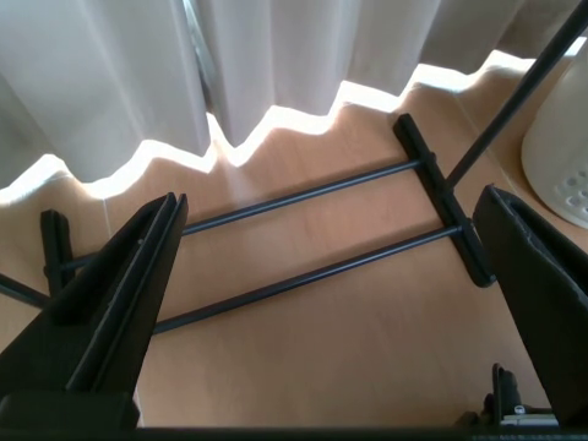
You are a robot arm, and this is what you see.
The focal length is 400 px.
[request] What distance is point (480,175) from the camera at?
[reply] 0.872 m
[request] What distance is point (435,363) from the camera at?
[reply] 0.705 m
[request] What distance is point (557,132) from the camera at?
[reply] 0.739 m
